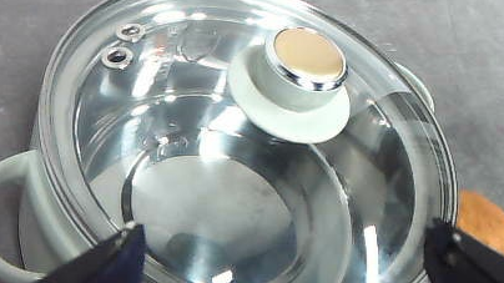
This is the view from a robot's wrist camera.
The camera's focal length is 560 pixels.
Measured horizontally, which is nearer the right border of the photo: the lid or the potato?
the potato
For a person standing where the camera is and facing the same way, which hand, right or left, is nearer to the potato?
right
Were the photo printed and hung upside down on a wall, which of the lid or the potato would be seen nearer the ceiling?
the potato
